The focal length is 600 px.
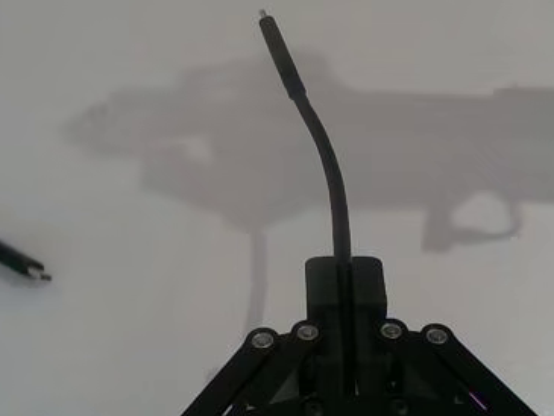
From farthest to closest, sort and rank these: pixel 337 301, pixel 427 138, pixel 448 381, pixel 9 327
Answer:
pixel 427 138 → pixel 9 327 → pixel 337 301 → pixel 448 381

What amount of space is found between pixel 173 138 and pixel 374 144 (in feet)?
0.306

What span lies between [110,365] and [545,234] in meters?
0.179

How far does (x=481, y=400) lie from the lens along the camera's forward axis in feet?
0.421

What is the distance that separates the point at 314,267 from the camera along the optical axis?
168 millimetres

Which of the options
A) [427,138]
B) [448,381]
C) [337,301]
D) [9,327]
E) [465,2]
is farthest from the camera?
[465,2]

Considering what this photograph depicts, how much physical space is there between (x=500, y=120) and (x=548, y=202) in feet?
0.161

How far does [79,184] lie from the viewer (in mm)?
271

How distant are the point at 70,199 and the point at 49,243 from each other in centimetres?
2.3

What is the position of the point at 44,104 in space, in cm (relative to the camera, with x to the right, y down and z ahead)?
(-11.4, -5.1, 30.3)

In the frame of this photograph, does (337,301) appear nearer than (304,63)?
Yes

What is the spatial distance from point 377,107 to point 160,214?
4.48 inches

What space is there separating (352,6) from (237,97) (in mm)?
91

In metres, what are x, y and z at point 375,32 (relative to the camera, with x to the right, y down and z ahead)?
(0.053, -0.094, 0.318)

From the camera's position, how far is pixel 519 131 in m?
0.273

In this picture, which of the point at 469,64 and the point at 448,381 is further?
the point at 469,64

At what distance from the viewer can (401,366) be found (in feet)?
0.465

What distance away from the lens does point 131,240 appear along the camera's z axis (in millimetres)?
251

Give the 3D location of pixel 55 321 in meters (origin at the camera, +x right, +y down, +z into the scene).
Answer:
(-0.084, 0.043, 0.232)

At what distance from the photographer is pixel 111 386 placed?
0.216 metres

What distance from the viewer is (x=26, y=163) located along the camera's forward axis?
0.920 ft

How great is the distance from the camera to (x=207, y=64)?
1.025 feet

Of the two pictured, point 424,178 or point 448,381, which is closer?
point 448,381
